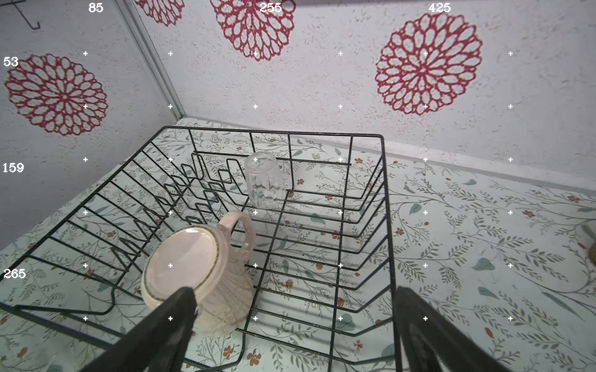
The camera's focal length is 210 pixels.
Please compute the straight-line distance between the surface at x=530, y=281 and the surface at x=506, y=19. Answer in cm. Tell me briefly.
Somewhere around 36 cm.
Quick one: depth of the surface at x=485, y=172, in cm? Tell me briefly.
The depth is 44 cm.
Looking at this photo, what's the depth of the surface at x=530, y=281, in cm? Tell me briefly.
The surface at x=530, y=281 sits about 29 cm away.
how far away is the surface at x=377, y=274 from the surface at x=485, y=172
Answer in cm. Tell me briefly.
Roughly 34 cm in a straight line.
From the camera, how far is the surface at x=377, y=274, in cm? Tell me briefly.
About 32 cm.
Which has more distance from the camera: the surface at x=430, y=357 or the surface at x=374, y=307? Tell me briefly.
The more distant is the surface at x=374, y=307.
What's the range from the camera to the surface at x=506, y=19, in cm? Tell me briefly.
The depth is 31 cm.
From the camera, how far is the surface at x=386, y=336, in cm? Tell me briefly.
Roughly 26 cm.
